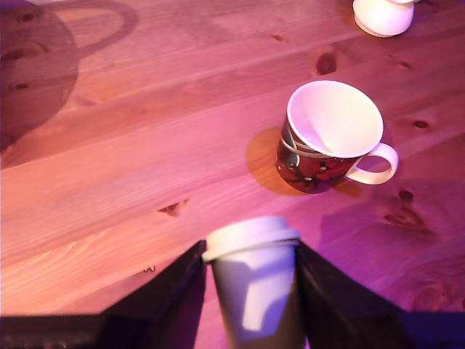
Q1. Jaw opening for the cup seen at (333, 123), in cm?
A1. About 8.6 cm.

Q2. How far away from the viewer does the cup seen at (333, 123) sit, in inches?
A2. About 12.8 in.

